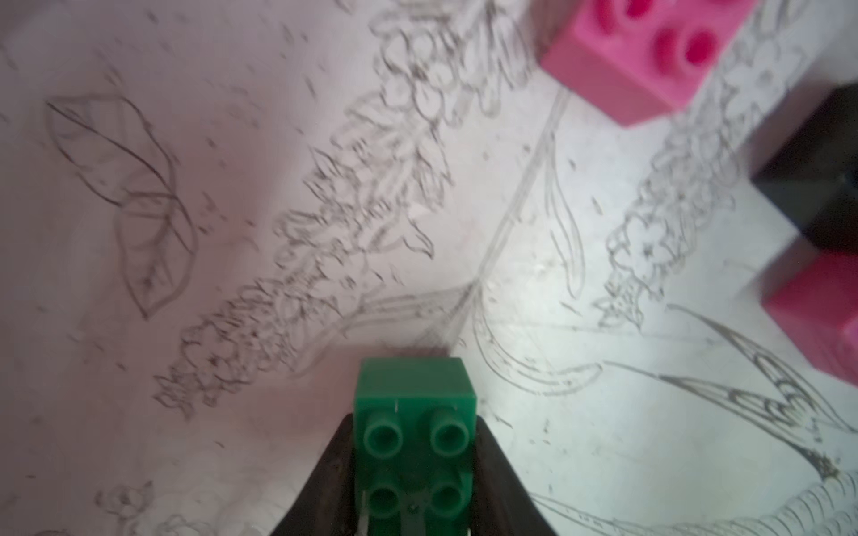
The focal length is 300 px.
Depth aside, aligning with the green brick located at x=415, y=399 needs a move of 0 mm left and 26 mm up.
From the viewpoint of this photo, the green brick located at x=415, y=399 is 74 mm away.
